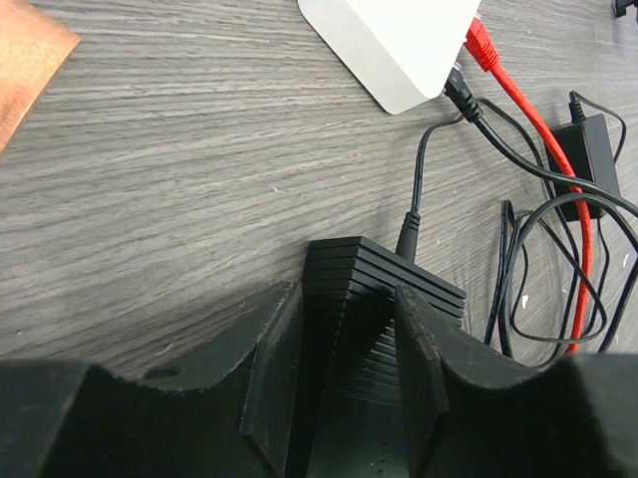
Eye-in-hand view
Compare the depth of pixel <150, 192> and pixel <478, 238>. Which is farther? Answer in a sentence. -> That would be pixel <478, 238>.
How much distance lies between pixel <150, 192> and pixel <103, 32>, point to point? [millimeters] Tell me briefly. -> About 46 millimetres.
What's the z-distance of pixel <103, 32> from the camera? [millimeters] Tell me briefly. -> 125 millimetres from the camera.
